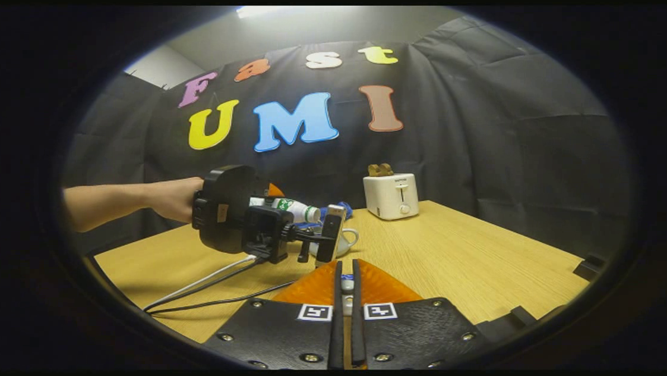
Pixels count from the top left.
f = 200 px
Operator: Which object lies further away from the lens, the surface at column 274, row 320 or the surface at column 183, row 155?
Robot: The surface at column 183, row 155.
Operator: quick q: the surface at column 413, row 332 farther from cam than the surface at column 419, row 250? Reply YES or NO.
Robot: NO.
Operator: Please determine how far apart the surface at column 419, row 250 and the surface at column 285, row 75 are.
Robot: 92.8cm.
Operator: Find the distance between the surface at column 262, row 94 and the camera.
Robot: 76.0cm.
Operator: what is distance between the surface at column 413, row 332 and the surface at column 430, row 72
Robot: 97.8cm.
